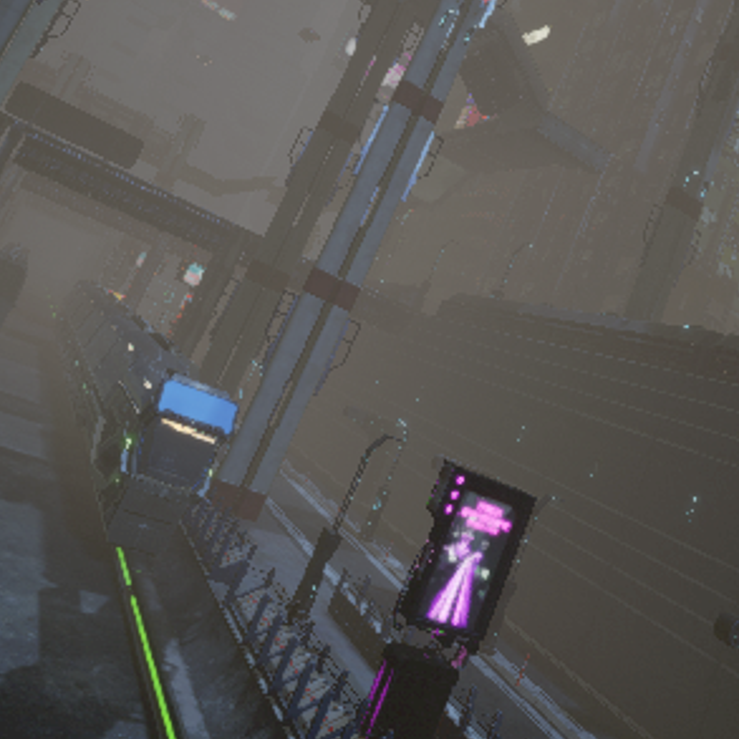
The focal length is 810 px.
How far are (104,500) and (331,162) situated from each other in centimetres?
2250

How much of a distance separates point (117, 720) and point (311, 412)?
46.1 meters

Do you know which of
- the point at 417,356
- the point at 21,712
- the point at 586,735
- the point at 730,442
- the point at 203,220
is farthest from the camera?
the point at 417,356

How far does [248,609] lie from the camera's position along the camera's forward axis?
23.3 metres

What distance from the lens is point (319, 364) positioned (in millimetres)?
34364

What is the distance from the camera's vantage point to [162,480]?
26.9 meters

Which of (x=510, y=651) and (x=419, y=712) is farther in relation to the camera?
(x=510, y=651)

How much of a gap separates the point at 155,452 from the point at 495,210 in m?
55.1

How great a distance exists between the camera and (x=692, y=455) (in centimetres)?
2965

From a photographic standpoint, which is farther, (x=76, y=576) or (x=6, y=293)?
(x=6, y=293)

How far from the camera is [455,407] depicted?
1830 inches

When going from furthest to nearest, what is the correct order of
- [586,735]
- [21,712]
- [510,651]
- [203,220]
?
1. [203,220]
2. [510,651]
3. [586,735]
4. [21,712]

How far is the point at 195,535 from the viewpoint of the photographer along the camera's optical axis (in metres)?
29.0

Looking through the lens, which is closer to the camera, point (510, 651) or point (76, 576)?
point (76, 576)

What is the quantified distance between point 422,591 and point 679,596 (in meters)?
14.6

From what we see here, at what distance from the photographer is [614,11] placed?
219ft

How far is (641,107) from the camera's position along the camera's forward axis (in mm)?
57498

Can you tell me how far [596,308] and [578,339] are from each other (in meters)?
18.6

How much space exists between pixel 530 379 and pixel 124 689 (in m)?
25.2

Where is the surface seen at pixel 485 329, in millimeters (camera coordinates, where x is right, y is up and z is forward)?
(6844, 2503, 46333)

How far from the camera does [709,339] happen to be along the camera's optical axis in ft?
104

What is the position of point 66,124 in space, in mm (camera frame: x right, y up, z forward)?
(-18356, 15406, 51133)

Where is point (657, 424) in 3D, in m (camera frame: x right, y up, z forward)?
(11.58, -2.13, 31.80)
